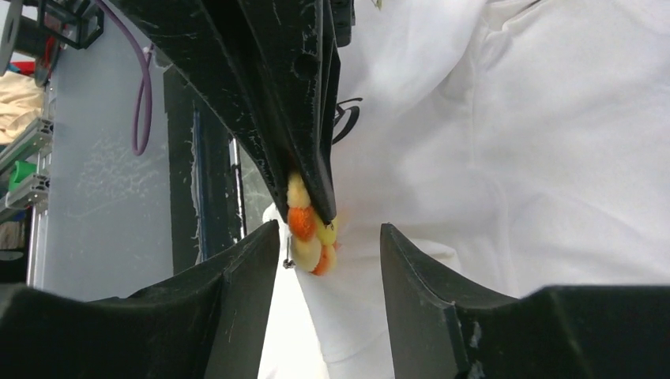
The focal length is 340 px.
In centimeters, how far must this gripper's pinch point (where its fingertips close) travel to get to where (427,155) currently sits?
13.5

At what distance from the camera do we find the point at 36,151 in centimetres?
69.7

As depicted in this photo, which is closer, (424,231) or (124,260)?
(424,231)

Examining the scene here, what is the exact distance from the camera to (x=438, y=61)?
248mm

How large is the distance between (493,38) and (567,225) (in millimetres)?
138

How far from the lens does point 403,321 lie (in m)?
0.091

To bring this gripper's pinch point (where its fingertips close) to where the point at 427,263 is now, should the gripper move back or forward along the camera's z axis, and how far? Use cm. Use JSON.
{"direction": "back", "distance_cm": 5.2}

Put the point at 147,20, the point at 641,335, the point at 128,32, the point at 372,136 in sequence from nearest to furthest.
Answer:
the point at 641,335
the point at 147,20
the point at 372,136
the point at 128,32

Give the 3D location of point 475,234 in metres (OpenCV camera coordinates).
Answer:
(0.089, 0.031, 0.228)

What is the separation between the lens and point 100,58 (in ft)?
1.984

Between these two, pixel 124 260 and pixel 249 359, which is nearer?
pixel 249 359

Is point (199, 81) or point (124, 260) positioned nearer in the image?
point (199, 81)

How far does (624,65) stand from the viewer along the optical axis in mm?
201

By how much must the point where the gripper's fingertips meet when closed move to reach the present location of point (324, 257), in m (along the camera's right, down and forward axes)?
(-0.002, 0.014, 0.014)

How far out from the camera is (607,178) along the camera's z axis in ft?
0.647

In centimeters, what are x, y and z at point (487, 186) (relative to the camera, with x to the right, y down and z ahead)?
(9.8, -0.1, 22.9)

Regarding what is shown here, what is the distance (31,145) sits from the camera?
2.266ft

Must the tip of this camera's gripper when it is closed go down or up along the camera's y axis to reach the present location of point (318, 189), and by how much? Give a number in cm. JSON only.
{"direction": "up", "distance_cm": 1.8}

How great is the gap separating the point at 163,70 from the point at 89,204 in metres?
0.249

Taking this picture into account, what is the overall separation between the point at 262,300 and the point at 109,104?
0.593m

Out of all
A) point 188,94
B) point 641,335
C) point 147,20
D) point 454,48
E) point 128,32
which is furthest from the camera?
point 128,32

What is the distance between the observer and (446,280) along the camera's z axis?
84 millimetres

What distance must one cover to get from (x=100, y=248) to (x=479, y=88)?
545mm

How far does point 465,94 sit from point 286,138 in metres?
0.171

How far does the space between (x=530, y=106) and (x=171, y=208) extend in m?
0.396

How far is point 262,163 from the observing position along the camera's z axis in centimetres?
13.2

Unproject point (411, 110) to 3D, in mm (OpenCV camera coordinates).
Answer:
(54, -60, 265)
